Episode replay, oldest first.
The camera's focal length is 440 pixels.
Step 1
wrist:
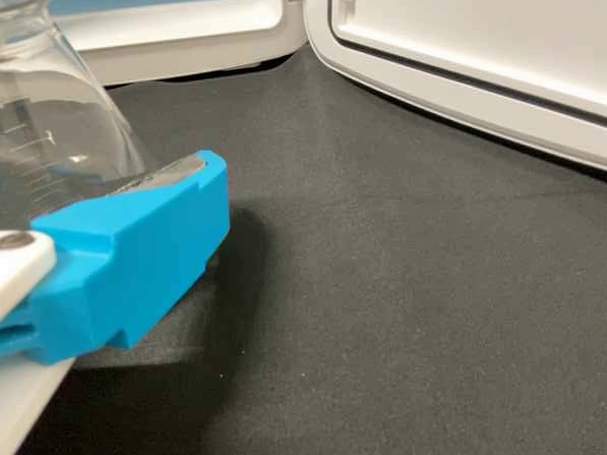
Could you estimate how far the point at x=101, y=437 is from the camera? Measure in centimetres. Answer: 13.3
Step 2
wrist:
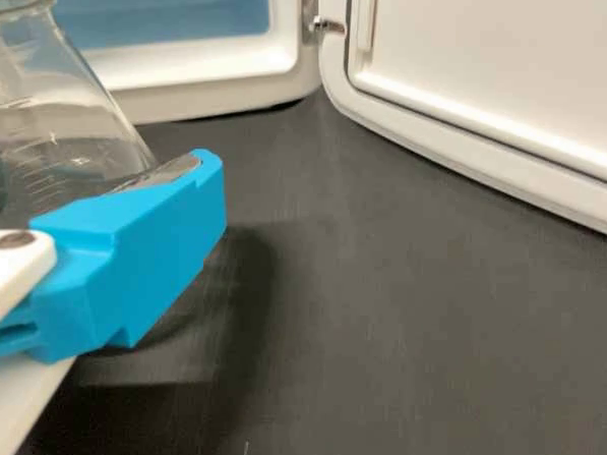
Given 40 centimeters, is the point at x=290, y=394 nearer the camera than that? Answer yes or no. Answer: Yes.
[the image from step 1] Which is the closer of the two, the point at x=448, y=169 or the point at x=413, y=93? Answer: point at x=448, y=169
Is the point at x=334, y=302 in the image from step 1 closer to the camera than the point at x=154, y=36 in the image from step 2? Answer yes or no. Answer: Yes.
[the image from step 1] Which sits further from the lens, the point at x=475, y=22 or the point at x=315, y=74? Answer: point at x=315, y=74
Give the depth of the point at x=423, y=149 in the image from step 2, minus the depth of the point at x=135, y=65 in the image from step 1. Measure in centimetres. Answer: -4.9
